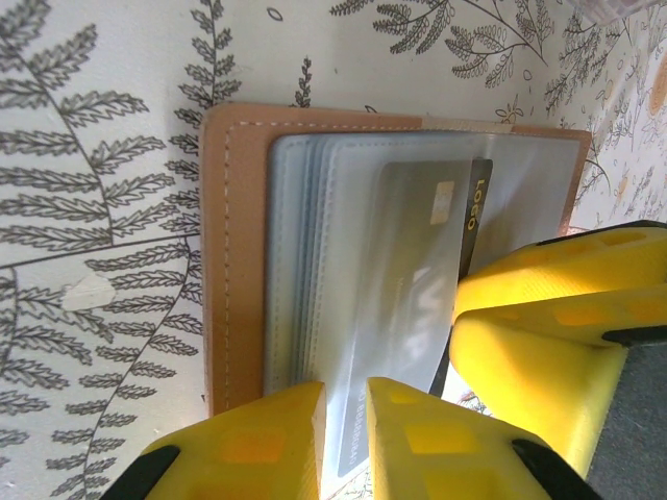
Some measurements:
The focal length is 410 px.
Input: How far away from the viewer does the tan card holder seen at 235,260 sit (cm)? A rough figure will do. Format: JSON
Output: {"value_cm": 7}
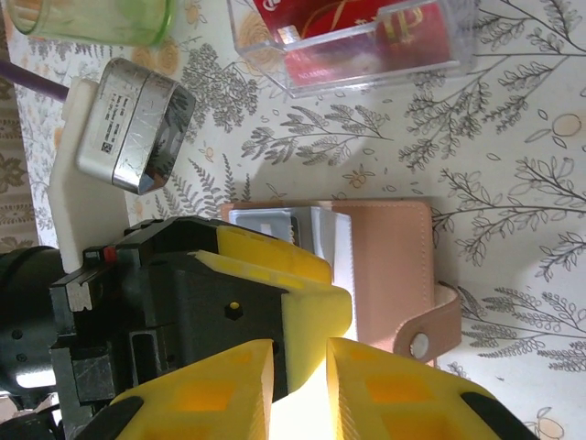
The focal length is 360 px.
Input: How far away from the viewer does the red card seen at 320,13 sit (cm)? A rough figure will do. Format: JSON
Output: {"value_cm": 16}
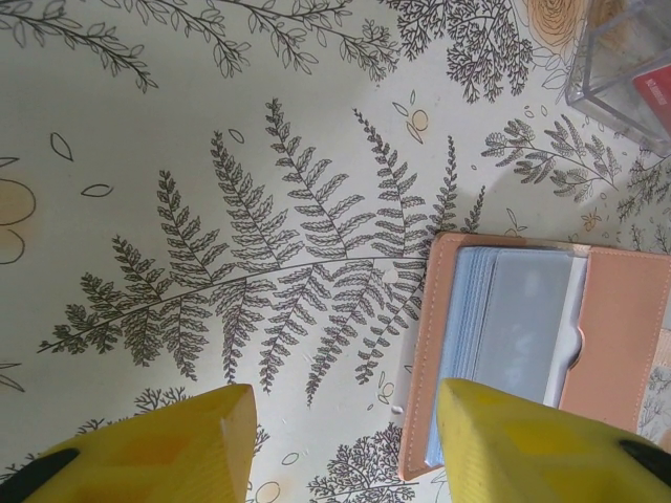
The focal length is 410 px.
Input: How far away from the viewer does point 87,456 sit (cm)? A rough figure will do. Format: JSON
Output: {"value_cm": 6}
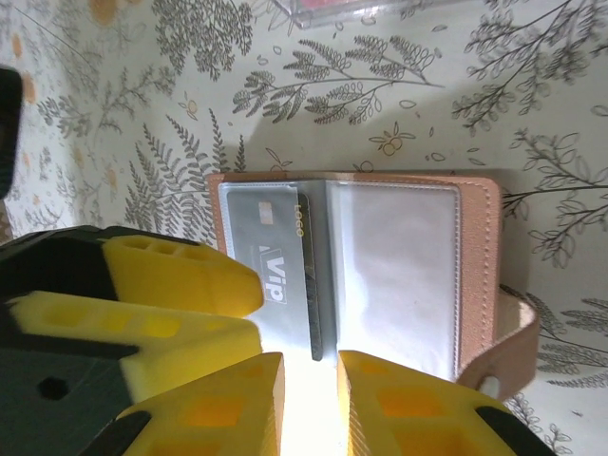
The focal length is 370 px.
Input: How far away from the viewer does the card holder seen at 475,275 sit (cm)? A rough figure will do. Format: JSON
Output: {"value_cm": 13}
